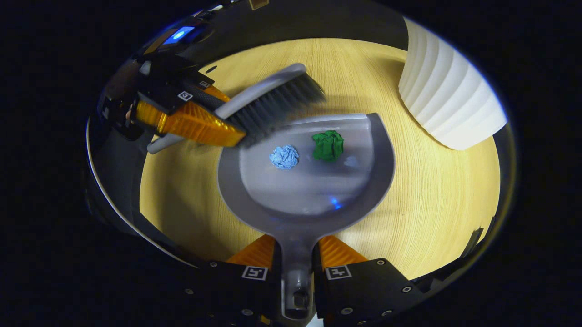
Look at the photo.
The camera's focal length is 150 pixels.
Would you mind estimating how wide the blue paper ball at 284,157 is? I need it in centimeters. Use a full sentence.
To fit around the blue paper ball at 284,157, the fingers should spread 3.7cm.
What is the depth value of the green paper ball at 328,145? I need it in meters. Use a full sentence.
The estimated depth of the green paper ball at 328,145 from the camera is 0.162m.
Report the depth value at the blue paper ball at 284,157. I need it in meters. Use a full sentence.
Along the camera's viewing axis, the blue paper ball at 284,157 is 0.177m out.
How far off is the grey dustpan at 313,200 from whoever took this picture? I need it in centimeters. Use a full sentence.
The distance between the lens and the grey dustpan at 313,200 is 15.9cm.
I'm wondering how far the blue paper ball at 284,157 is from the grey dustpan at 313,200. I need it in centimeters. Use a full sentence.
Taking depth into account, the grey dustpan at 313,200 and the blue paper ball at 284,157 are 6.7cm apart.
